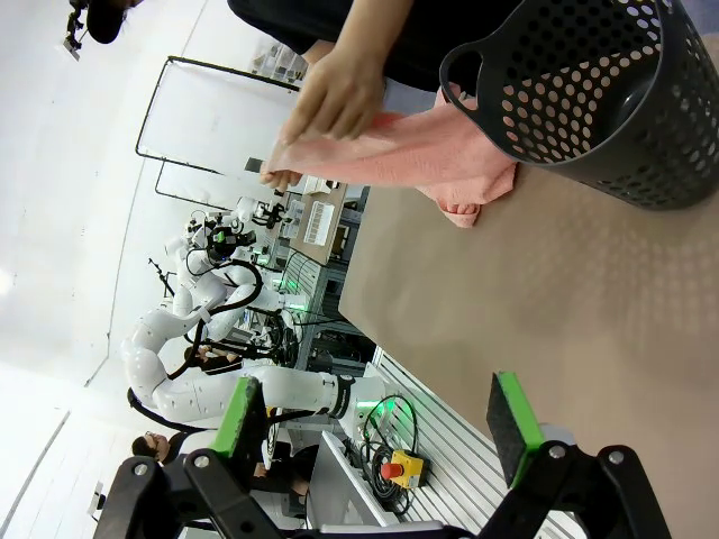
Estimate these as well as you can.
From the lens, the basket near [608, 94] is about 418 mm away.
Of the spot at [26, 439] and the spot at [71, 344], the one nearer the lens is the spot at [26, 439].
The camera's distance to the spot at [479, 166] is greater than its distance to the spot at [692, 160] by 343 mm.
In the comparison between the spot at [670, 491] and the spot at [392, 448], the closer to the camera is the spot at [670, 491].
